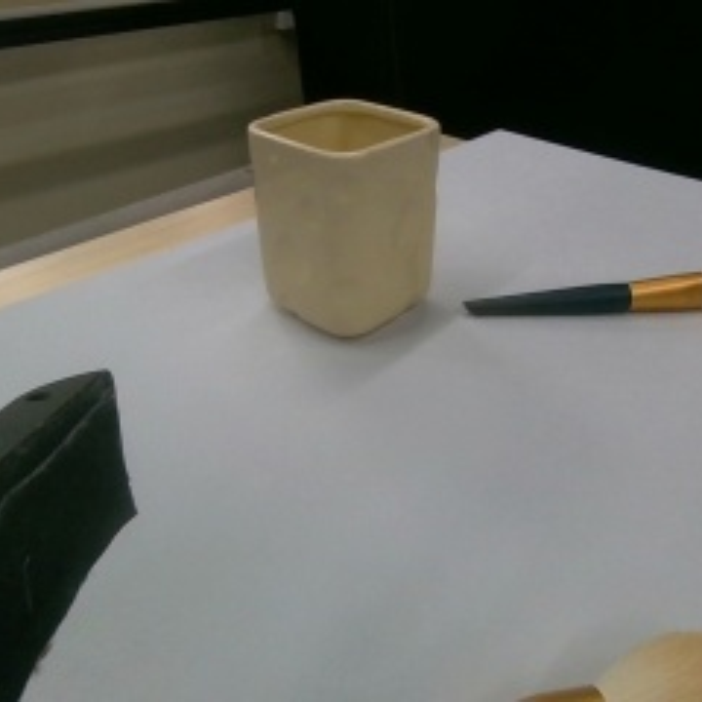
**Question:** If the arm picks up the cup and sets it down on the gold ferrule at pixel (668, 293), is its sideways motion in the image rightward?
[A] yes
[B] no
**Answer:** A

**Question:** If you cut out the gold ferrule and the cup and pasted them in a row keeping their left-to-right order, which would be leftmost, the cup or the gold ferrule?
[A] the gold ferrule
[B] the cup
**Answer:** B

